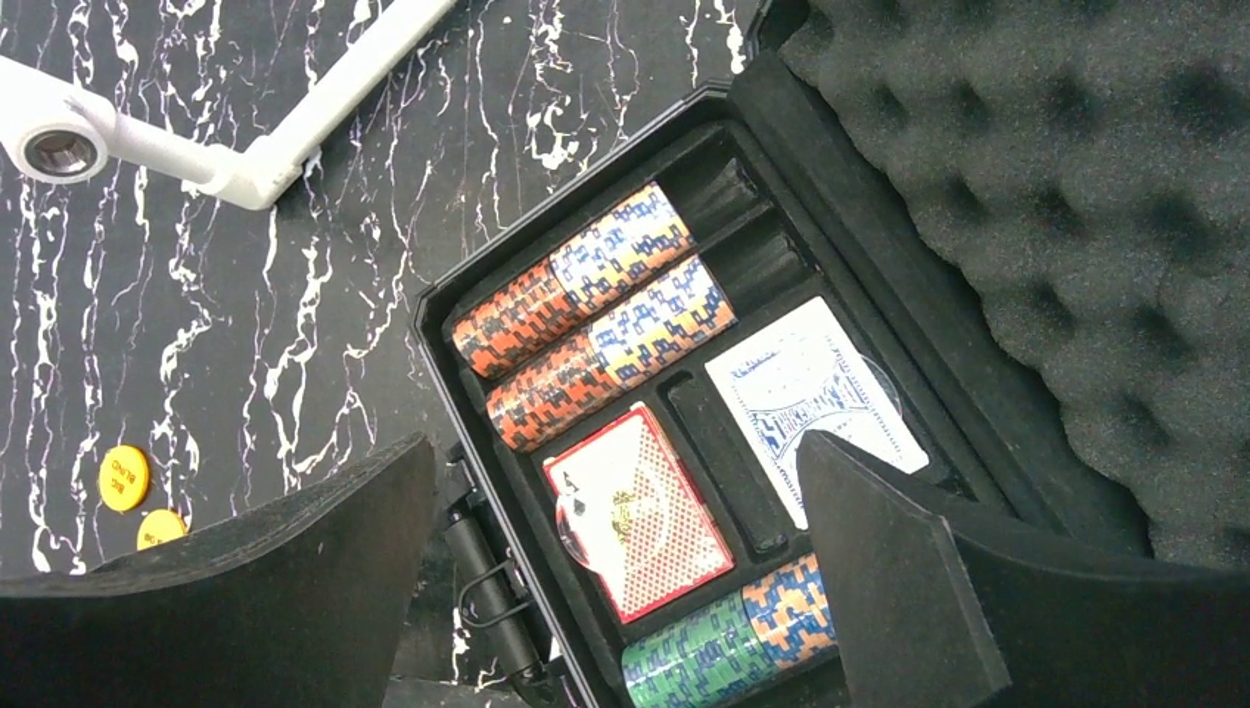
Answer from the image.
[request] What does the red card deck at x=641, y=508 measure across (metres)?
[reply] ~0.071 m
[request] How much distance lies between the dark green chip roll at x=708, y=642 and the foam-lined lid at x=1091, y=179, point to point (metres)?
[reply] ~0.232 m
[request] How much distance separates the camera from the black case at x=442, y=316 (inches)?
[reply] ~14.0 in
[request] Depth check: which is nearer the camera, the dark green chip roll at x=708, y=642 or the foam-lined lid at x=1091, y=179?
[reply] The foam-lined lid
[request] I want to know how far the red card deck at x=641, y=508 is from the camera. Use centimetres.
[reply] ~31.9 cm
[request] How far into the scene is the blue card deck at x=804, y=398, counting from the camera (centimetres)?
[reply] ~30.0 cm
